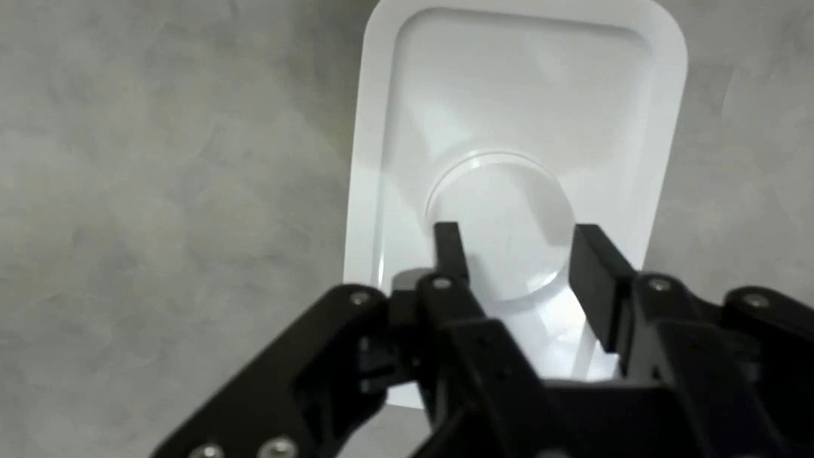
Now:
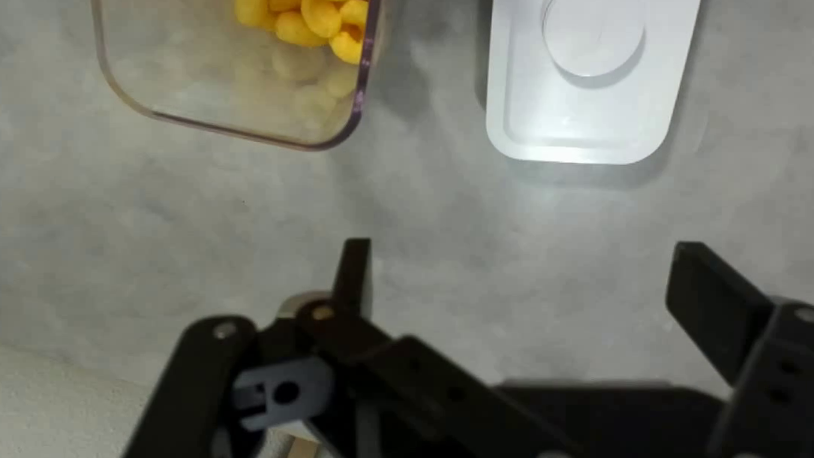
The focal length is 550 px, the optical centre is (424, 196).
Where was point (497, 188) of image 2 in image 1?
hidden
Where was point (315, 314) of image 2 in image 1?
on the gripper
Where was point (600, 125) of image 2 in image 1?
hidden
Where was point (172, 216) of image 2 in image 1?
hidden
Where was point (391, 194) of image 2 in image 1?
hidden
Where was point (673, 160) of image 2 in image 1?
hidden
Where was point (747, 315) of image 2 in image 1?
on the gripper
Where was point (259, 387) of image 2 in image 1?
on the gripper
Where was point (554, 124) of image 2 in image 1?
hidden
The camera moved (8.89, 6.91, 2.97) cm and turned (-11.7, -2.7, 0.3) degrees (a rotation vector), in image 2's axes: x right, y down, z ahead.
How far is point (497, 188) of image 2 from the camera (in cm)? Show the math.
Same point in image 1: hidden, so can't triangulate
Depth ≈ 38.5 cm
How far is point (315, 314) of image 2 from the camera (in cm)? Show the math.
Same point in image 1: it moves with the camera, so can't triangulate
Depth ≈ 11.3 cm
